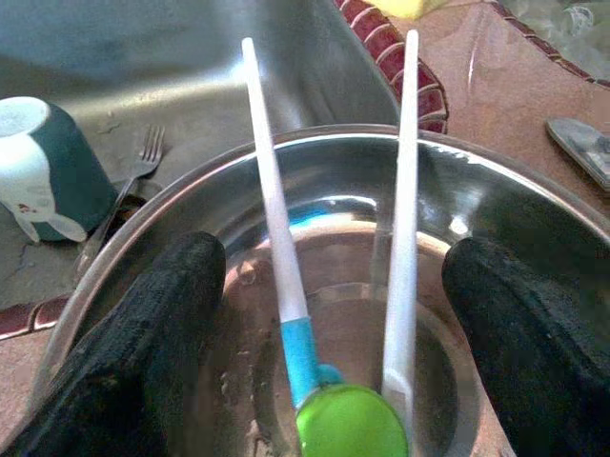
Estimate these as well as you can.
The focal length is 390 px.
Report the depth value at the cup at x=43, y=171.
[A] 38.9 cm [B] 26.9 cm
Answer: [B] 26.9 cm
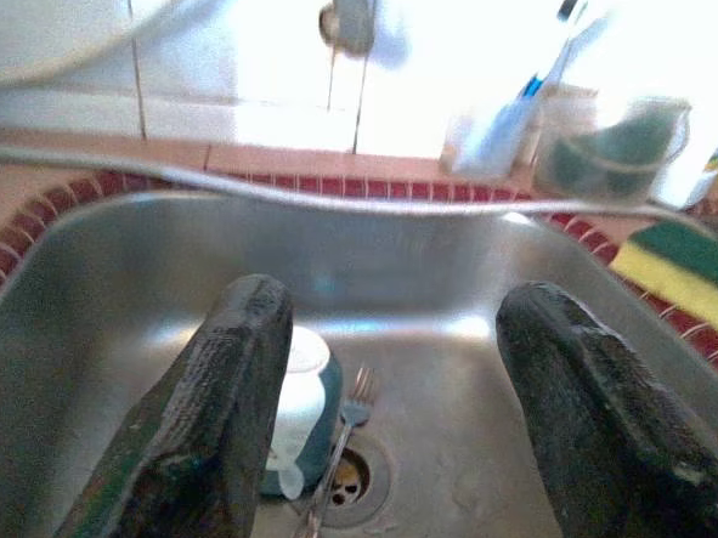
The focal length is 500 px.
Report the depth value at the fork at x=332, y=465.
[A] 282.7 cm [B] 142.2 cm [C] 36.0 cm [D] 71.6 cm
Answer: [C] 36.0 cm
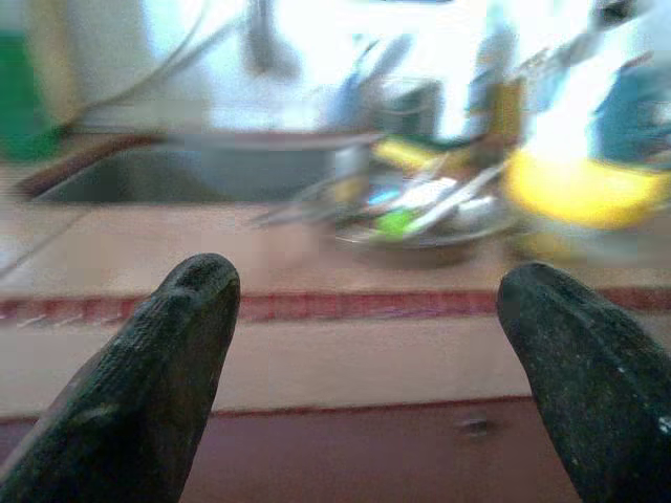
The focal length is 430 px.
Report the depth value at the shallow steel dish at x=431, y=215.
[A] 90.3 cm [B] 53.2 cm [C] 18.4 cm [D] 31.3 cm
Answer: [D] 31.3 cm
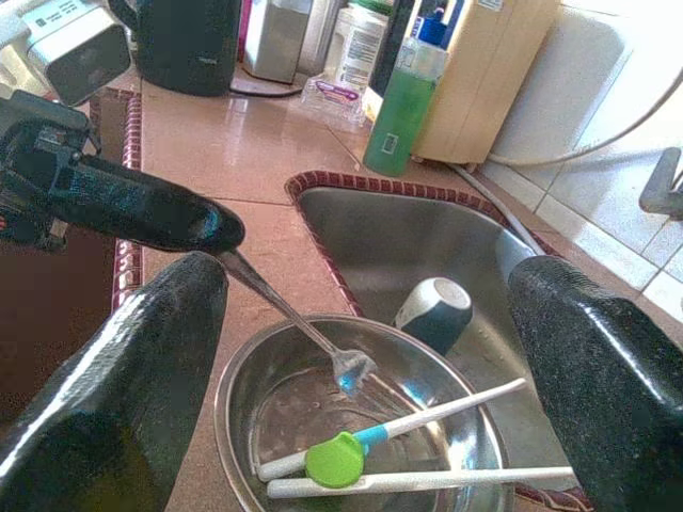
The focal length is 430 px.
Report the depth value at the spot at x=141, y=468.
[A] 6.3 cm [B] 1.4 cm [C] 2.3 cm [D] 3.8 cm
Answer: [A] 6.3 cm
